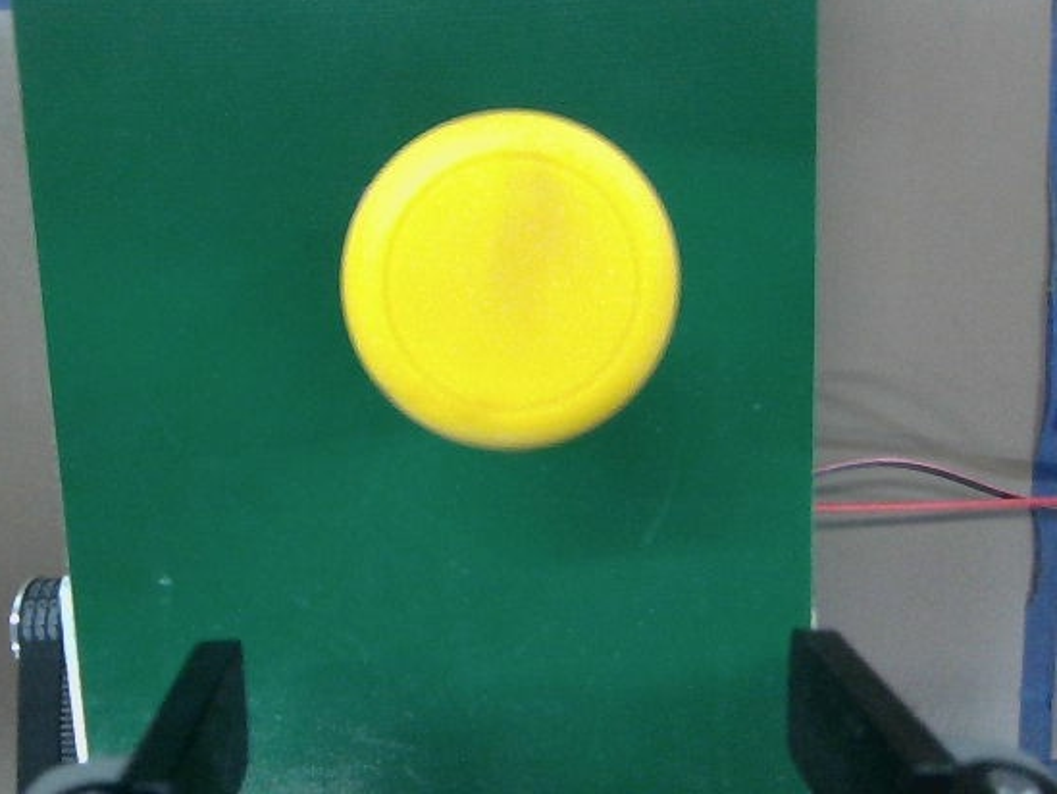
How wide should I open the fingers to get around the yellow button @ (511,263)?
2.1 in.
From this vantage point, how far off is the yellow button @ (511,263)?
5.4 in.
